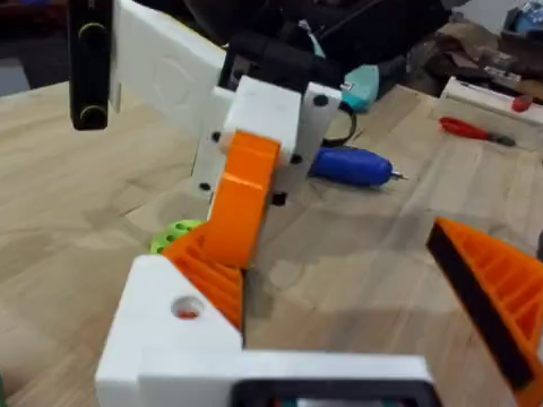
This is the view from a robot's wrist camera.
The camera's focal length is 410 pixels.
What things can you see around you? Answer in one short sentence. I can see orange and white robot parts, a blue-handled tool, a red-handled tool, and a lime-green object with holes.
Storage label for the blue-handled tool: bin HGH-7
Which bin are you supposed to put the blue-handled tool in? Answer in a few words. Bin HGH-7
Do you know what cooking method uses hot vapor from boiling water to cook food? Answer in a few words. Yes, steaming
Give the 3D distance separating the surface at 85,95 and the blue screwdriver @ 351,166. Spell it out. thirty-five centimetres
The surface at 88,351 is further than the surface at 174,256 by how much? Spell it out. nineteen centimetres
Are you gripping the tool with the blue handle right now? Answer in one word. No
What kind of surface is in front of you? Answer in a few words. A light wooden tabletop
